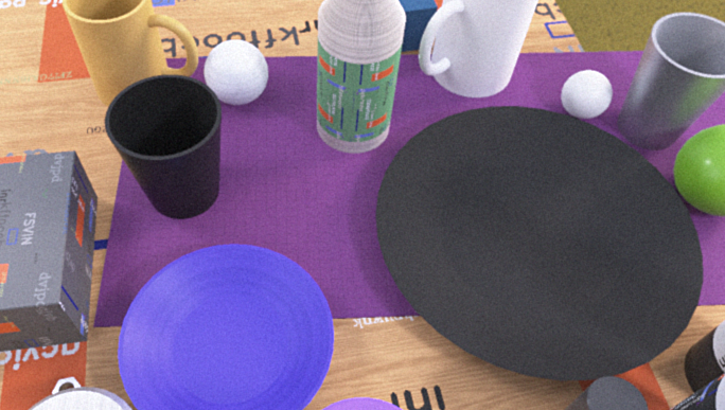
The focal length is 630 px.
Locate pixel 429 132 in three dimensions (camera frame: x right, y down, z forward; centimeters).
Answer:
(5.8, -6.2, 55.0)

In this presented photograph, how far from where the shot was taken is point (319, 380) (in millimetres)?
415

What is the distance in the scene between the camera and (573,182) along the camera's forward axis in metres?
0.549

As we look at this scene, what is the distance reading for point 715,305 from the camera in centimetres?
49.7

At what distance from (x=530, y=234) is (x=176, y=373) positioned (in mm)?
291

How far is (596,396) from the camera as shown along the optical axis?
358mm

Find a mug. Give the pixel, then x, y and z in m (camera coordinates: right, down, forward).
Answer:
(123, 37), at (-0.193, -0.135, 0.503)

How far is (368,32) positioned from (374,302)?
198 millimetres

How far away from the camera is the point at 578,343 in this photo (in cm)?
45.6

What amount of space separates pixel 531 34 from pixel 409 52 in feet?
0.432

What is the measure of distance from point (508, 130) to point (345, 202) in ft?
0.527

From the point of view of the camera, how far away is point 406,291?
18.11 inches

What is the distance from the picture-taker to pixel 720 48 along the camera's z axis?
0.540 metres

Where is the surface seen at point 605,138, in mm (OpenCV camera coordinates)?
(210, -58, 559)

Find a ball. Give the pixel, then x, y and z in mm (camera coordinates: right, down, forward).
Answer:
(586, 94), at (196, -96, 566)

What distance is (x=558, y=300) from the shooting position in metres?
0.484

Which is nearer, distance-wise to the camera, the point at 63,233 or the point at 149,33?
the point at 63,233
